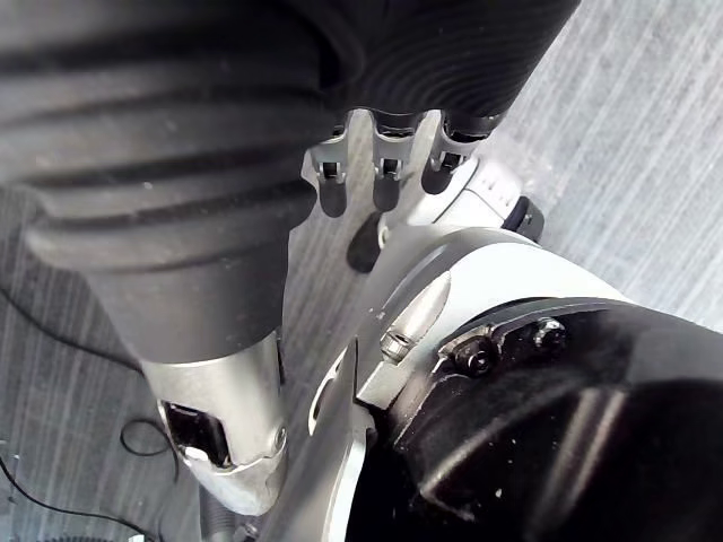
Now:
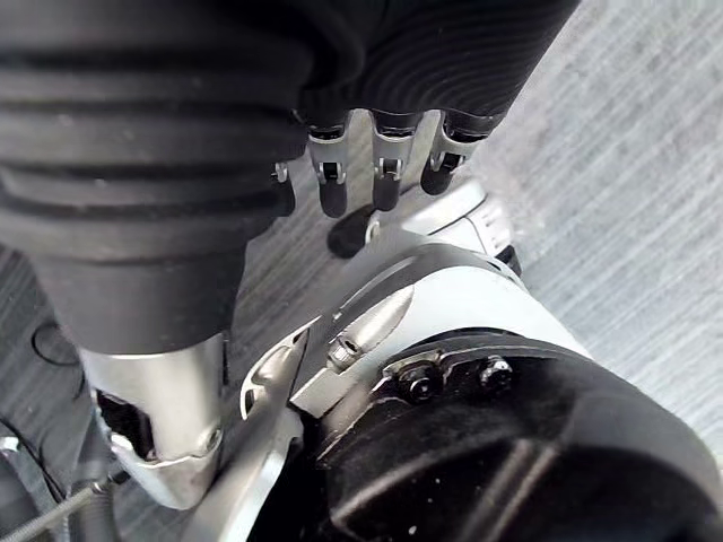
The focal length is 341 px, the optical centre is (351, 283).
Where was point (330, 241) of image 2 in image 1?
[350, 260]
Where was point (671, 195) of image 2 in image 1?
[671, 89]
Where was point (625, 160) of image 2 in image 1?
[611, 73]
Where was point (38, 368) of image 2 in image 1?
[135, 463]
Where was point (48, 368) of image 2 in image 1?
[143, 461]
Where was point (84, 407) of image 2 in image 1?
[186, 485]
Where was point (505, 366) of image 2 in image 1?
moved
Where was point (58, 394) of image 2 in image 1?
[159, 481]
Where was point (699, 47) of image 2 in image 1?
out of view
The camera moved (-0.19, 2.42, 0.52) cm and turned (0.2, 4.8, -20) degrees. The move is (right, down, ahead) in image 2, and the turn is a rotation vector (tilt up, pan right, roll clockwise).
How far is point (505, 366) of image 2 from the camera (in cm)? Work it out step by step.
In image 1: it moved, so can't triangulate
Depth ≈ 7.6 cm
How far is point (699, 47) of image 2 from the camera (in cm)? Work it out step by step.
In image 1: out of view, so can't triangulate
Depth ≈ 47.4 cm
